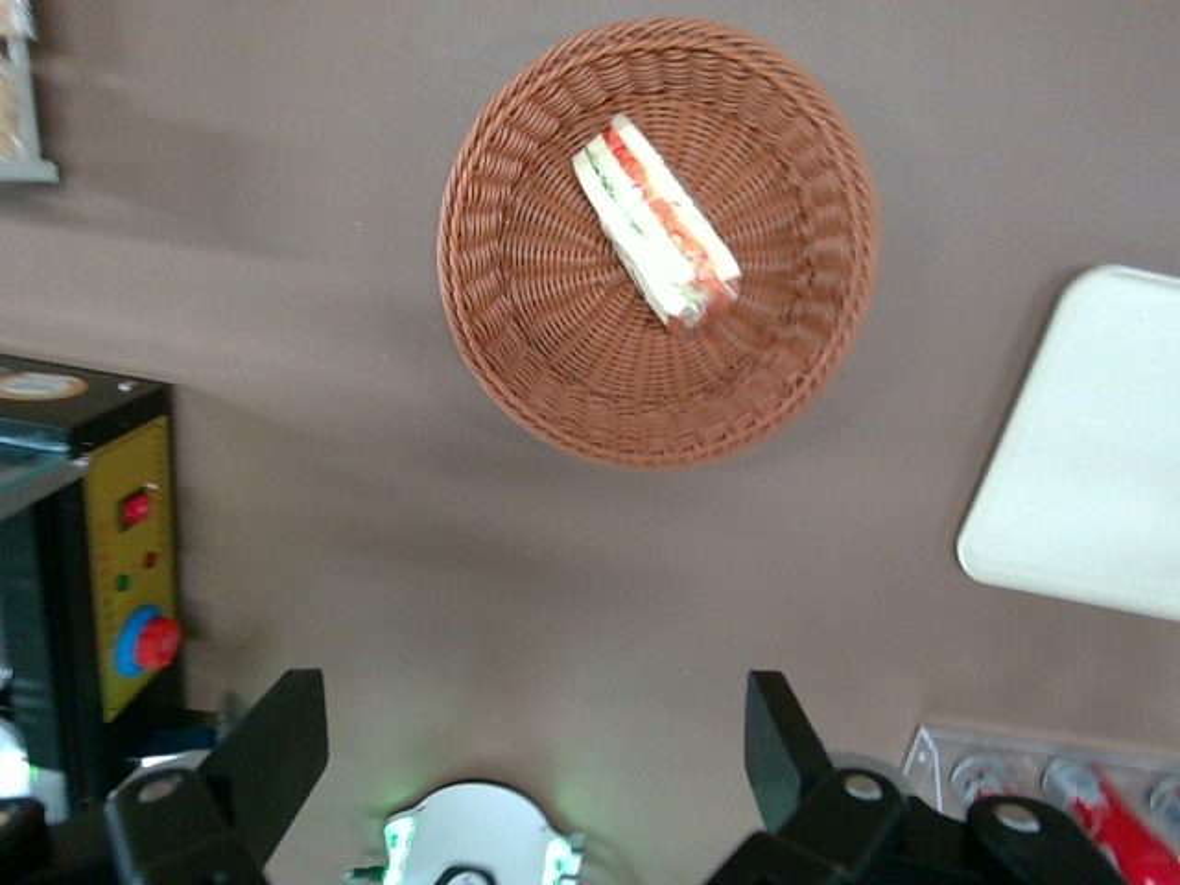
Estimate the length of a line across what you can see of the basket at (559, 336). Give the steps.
Physical size ~ 28.9 cm
Edge pixels: (439, 243), (876, 243)
Size in pixels = 876 - 439 = 437 px
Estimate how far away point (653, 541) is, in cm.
61.2
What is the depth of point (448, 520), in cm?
61.1
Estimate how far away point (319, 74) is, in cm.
49.5
